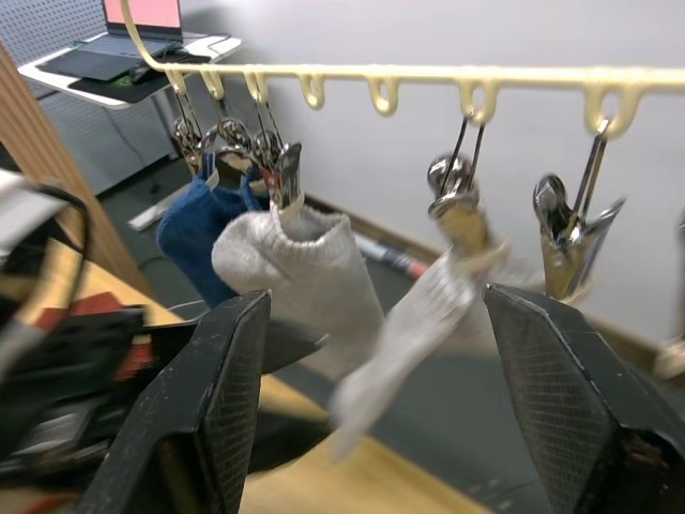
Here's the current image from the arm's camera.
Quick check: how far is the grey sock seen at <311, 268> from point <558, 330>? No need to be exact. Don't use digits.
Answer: one hundred sixty-three millimetres
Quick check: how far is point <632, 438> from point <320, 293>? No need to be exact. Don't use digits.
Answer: one hundred ninety millimetres
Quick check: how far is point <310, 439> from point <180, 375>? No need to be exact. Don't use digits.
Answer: eighty-nine millimetres
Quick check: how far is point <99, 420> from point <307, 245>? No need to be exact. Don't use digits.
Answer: one hundred twenty-two millimetres
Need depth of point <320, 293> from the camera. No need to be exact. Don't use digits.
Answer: two hundred forty millimetres
